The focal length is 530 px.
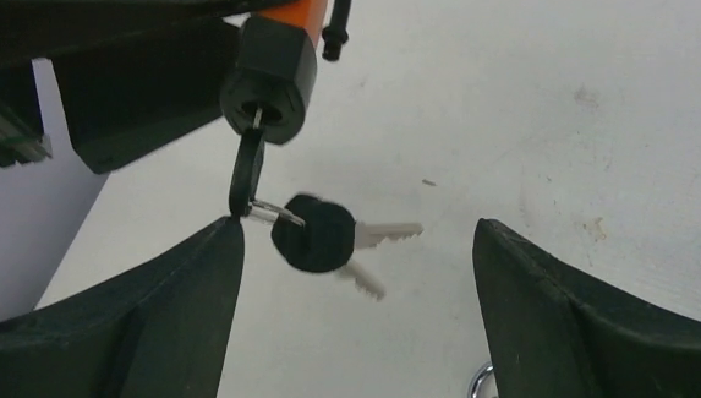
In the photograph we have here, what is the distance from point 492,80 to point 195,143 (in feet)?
1.05

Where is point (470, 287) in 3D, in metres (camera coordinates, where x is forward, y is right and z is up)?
(0.368, 0.083, -0.060)

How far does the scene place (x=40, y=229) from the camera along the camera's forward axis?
63.1cm

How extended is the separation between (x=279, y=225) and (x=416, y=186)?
0.888 ft

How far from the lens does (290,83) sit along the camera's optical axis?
13.3 centimetres

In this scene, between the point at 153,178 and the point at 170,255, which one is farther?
the point at 153,178

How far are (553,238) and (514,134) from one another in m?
0.09

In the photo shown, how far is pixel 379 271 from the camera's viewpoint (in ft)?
1.33

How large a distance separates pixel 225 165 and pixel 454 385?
1.002ft

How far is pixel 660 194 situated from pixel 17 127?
13.28 inches

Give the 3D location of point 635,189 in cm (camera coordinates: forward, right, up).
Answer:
(33.3, 18.3, 0.6)

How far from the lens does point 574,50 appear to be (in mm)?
386

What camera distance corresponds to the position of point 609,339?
0.07 meters

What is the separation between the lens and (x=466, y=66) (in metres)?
0.43

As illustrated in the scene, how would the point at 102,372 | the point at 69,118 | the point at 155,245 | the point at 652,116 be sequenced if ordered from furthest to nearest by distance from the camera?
the point at 155,245 → the point at 652,116 → the point at 69,118 → the point at 102,372

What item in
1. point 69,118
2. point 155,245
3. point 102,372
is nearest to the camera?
point 102,372

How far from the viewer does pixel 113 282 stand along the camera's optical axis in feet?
0.33

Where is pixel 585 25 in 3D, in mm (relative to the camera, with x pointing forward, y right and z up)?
(389, 179, 132)

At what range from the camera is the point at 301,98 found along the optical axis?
138mm

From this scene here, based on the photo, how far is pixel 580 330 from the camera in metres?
0.08

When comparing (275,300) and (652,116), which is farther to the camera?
(275,300)

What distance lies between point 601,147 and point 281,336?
0.28 metres

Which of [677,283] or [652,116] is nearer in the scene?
[677,283]
